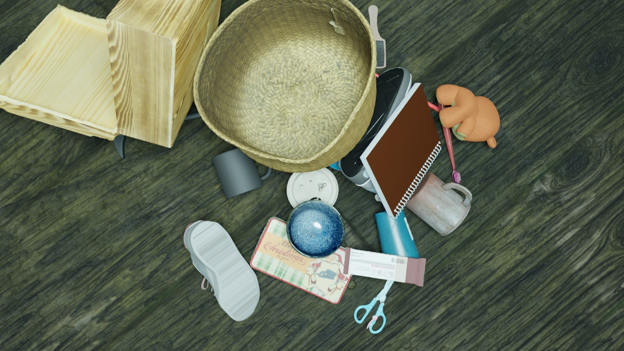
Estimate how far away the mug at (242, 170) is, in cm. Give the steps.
Opposite edges: (222, 187), (271, 169)
True size parallel to the image plane: about 10.7 cm
Size in the image = sqrt((271 - 222)^2 + (187 - 169)^2) = 52 px
Focal length: about 450 px
Distance from the camera = focal length * true size / size in the image = 450 * 10.7 / 52 = 92.6 cm
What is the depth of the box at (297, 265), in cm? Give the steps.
Opposite edges: (259, 240), (349, 280)
True size parallel to the image plane: about 20.6 cm
Size in the image = sqrt((349 - 259)^2 + (280 - 240)^2) = 98 px
Distance from the camera = focal length * true size / size in the image = 450 * 20.6 / 98 = 94.6 cm
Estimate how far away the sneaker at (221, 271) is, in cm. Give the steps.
Opposite edges: (192, 222), (251, 314)
True size parallel to the image plane: about 22.2 cm
Size in the image = sqrt((251 - 192)^2 + (314 - 222)^2) = 109 px
Distance from the camera = focal length * true size / size in the image = 450 * 22.2 / 109 = 91.7 cm
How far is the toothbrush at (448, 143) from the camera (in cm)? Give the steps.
Opposite edges: (441, 104), (457, 183)
True size parallel to the image plane: about 17.0 cm
Size in the image = sqrt((457 - 441)^2 + (183 - 104)^2) = 81 px
Distance from the camera = focal length * true size / size in the image = 450 * 17.0 / 81 = 94.4 cm
